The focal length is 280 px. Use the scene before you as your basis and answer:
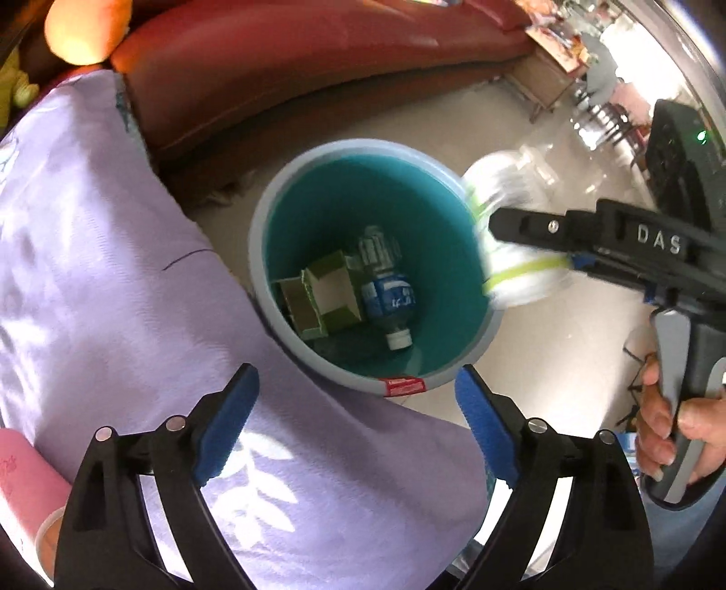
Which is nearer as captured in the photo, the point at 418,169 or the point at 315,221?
the point at 418,169

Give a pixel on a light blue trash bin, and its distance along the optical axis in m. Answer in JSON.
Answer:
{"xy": [272, 200], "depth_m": 0.206}

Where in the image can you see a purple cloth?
(114,282)

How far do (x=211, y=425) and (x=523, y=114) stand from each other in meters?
1.904

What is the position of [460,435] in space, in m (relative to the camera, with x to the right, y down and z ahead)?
(0.086, 0.115, 0.197)

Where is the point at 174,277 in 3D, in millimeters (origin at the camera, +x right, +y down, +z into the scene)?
(-93, -9, 122)

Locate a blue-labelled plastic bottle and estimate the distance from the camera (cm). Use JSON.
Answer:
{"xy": [390, 295], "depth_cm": 33.0}

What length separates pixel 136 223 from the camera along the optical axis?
0.119 meters

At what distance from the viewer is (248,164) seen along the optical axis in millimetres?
515

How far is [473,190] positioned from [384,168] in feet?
0.454

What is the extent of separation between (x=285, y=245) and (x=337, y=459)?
0.205 m

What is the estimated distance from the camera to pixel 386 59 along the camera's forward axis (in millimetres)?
446

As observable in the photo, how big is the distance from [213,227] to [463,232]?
577 mm

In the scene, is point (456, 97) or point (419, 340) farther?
point (456, 97)

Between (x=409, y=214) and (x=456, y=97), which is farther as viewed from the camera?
(x=456, y=97)

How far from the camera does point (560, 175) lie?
1102mm

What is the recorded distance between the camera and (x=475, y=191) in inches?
6.00

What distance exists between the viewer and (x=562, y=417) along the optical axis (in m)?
0.736

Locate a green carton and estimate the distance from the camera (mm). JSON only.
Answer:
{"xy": [325, 291], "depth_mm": 352}

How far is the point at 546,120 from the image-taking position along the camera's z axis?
1.291 metres

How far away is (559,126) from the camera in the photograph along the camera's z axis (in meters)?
1.346
